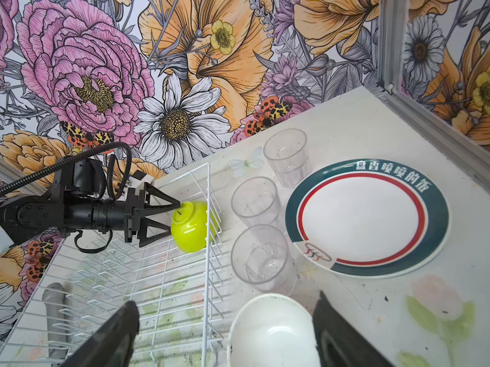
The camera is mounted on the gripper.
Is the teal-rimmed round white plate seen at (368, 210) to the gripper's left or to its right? right
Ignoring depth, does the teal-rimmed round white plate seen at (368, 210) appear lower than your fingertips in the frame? no
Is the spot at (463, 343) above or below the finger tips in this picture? below
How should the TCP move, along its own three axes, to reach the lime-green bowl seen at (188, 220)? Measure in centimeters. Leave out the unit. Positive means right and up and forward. (-6.7, -13.9, 27.9)
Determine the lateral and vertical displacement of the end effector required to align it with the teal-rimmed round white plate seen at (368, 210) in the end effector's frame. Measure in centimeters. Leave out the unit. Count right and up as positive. (22.2, -7.4)
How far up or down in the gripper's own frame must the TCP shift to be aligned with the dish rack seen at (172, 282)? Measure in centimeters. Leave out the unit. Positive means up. -26.4
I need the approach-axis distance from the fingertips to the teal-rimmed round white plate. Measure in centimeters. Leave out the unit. 20.5
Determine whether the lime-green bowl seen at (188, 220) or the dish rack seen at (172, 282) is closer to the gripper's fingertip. lime-green bowl
